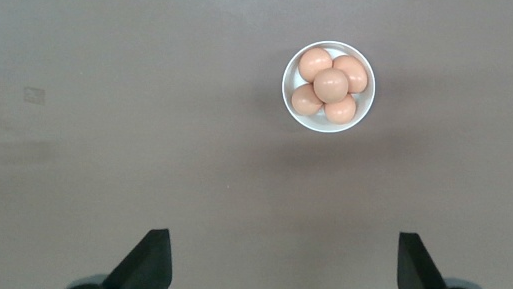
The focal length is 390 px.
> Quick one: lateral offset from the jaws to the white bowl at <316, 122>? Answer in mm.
Right: 18 mm
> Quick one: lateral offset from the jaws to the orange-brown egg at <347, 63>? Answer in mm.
Right: 58 mm
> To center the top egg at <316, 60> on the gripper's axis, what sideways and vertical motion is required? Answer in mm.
Right: 18 mm, then up: 71 mm
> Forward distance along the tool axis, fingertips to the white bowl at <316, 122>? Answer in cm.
35.1 cm
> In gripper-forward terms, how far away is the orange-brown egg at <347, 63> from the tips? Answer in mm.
345 mm
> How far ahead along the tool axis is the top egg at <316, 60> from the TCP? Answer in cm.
33.6 cm
